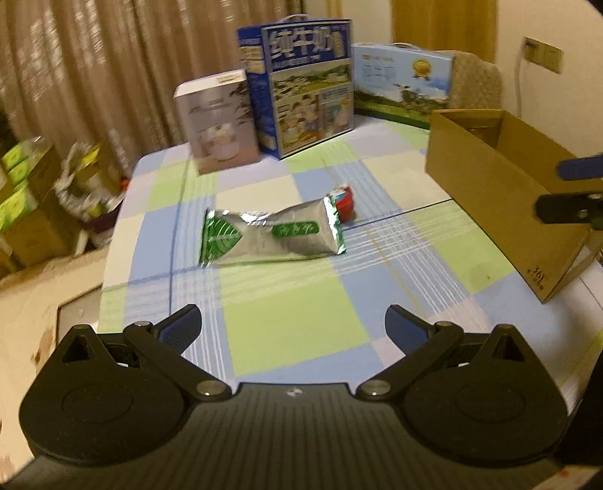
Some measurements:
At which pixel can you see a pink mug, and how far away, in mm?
I can't see the pink mug here.
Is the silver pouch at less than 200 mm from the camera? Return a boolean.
False
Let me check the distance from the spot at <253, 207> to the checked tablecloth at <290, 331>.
Best guess: 235 mm.
